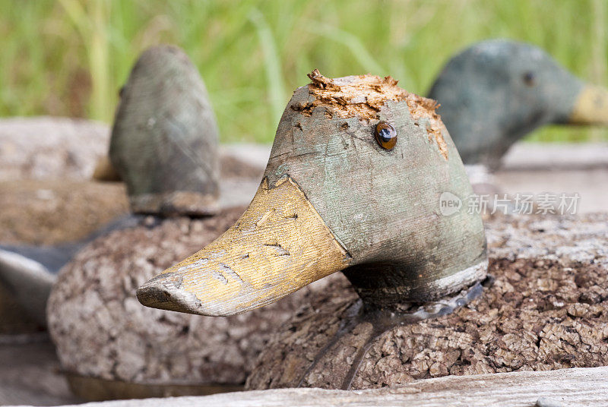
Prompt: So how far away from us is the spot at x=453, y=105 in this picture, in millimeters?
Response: about 923mm

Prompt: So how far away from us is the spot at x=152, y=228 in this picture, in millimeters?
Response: about 805mm

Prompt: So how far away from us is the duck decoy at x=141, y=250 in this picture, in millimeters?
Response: about 770mm

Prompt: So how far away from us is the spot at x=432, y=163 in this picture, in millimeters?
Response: about 602mm

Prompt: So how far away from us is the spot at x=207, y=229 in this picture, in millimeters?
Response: about 797mm

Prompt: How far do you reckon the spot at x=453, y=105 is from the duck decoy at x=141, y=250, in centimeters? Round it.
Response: about 30cm

